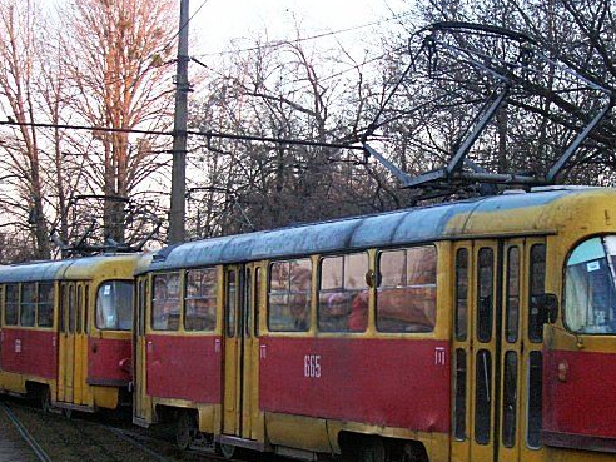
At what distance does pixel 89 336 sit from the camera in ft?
69.8

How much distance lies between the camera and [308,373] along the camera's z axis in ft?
43.4

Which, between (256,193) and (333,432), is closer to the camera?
(333,432)

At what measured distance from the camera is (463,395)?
10.5 m

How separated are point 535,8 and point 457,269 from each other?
480 inches

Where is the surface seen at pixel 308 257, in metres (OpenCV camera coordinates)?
(0.01, 0.30, 13.44)

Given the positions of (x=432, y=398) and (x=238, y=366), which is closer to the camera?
(x=432, y=398)

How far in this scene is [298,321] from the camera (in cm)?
1359

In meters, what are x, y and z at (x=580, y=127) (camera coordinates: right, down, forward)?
(4.82, -1.85, 20.85)

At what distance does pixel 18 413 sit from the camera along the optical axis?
23.6m

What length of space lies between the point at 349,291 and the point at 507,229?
278 centimetres

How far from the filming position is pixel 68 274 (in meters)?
22.4

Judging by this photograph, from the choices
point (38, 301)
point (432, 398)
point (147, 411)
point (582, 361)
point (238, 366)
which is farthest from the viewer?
point (38, 301)

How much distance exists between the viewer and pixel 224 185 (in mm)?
36940

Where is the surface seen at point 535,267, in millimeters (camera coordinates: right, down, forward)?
(1895, 302, 9809)

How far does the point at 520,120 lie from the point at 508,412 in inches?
550

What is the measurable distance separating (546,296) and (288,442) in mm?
5284

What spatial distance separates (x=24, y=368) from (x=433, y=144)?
35.6ft

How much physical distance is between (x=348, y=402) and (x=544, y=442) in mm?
3269

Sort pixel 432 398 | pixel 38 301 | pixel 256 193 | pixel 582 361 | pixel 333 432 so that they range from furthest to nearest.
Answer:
pixel 256 193 > pixel 38 301 > pixel 333 432 > pixel 432 398 > pixel 582 361

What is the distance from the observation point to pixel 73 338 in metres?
22.1

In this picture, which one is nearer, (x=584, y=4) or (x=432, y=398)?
(x=432, y=398)

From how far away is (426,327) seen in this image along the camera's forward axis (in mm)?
11003
